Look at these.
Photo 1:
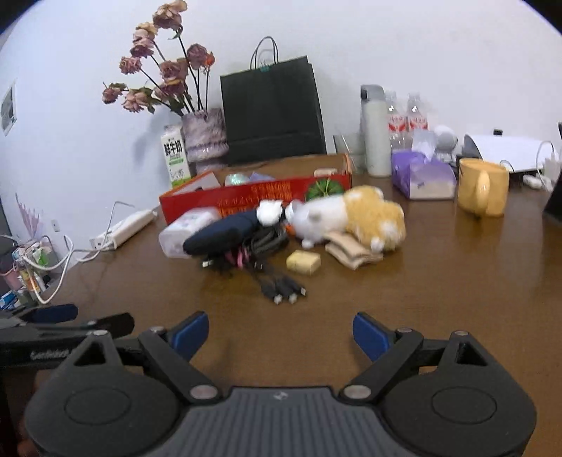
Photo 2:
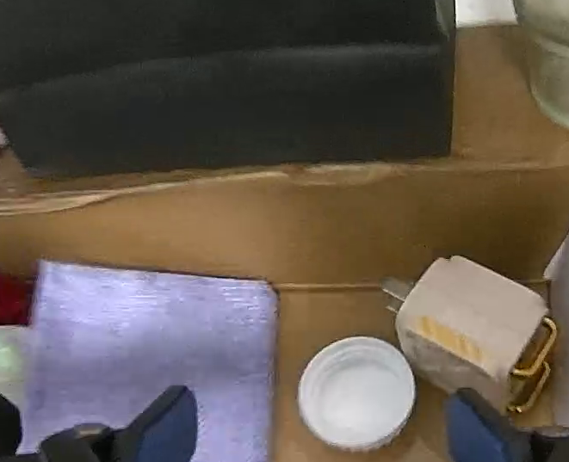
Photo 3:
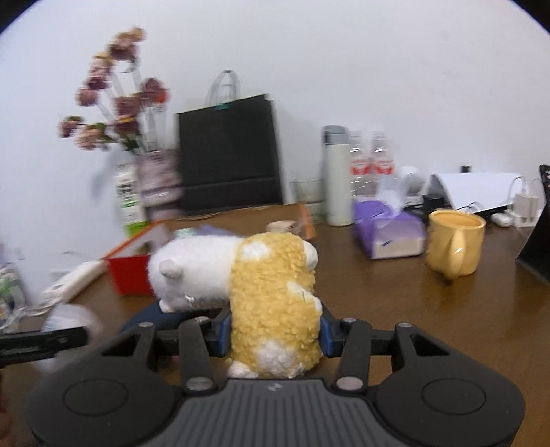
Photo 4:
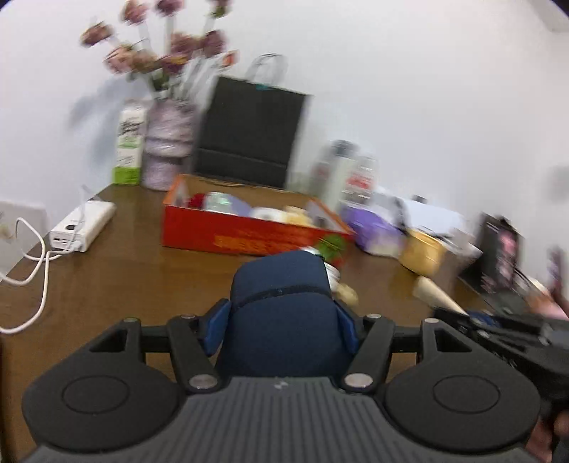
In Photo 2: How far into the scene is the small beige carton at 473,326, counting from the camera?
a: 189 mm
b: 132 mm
a
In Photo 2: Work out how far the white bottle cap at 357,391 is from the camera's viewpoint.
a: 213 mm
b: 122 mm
a
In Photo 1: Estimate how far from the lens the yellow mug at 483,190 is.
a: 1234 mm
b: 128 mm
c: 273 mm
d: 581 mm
c
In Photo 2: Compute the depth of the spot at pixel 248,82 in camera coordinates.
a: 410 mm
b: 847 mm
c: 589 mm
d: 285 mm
d
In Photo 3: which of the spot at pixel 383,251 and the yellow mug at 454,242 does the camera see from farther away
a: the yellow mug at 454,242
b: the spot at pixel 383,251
b
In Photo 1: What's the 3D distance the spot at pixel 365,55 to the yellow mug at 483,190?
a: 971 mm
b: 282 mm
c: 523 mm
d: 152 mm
c
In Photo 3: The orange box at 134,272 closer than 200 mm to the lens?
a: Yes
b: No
b
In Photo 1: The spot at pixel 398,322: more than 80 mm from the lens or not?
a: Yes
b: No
a
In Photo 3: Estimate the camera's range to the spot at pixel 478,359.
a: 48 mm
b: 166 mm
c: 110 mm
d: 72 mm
b
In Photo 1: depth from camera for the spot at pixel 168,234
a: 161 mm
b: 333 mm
b
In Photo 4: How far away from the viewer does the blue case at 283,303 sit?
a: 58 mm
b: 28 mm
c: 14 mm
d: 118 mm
d
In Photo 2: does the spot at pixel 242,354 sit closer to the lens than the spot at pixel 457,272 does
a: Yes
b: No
b
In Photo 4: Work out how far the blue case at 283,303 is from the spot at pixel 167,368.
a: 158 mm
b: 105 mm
a
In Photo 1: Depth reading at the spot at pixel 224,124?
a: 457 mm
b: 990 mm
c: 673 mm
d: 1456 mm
c
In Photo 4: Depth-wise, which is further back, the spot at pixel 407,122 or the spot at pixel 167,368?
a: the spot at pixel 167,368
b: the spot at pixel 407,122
b
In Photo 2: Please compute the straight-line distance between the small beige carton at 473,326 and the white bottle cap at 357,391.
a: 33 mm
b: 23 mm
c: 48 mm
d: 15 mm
c
